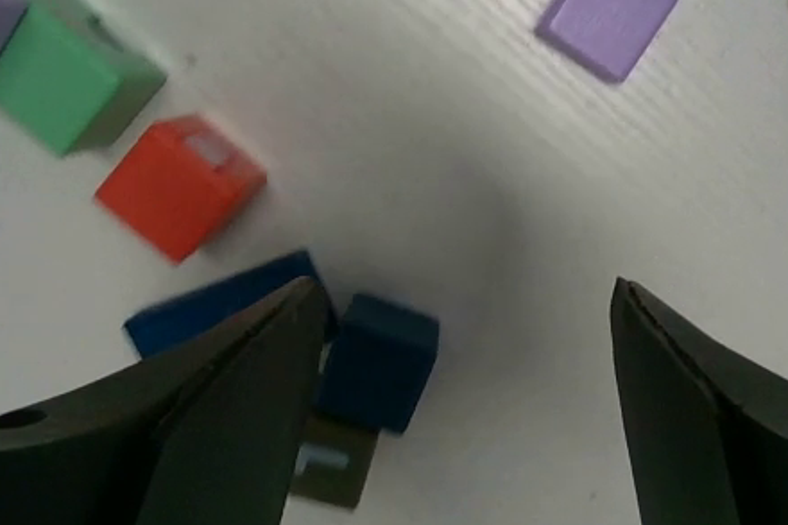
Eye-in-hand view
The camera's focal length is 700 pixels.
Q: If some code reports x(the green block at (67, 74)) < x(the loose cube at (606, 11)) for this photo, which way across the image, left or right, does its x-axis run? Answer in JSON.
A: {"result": "right"}
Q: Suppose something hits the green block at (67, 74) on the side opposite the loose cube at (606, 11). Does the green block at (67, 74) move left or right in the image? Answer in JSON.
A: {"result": "right"}
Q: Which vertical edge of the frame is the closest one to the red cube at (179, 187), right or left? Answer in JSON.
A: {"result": "left"}
